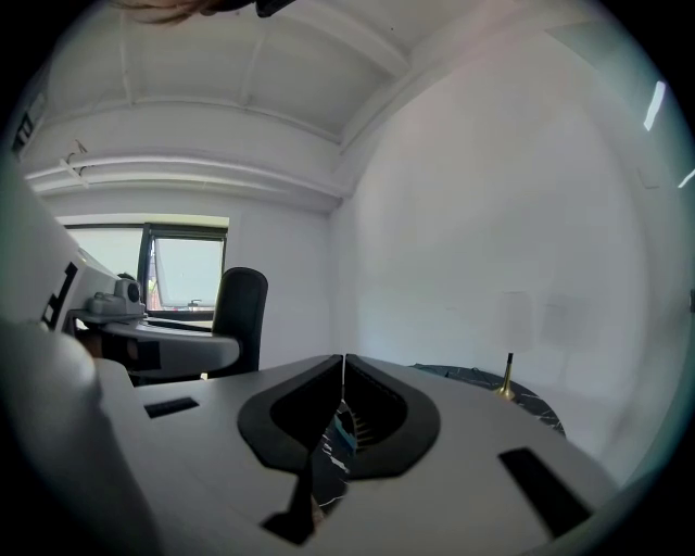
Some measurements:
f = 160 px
**Question:** depth of the spot at (x=443, y=269)
(Unit: centimetres)
**Answer:** Roughly 77.1 centimetres

**Question:** From this vantage point, how far off is the spot at (x=303, y=222) (centimetres)?
**Answer:** Roughly 165.3 centimetres

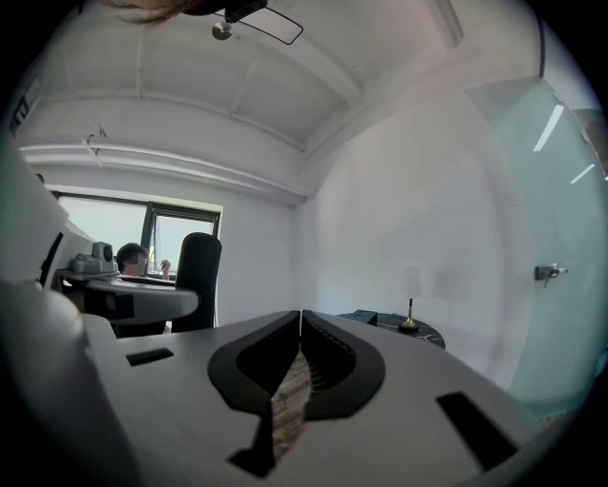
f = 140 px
**Question:** depth of the spot at (x=294, y=283)
(Unit: centimetres)
**Answer:** Roughly 200.7 centimetres

**Question:** From this vantage point, how far off is the spot at (x=356, y=277) (centimetres)?
**Answer:** Roughly 125.4 centimetres

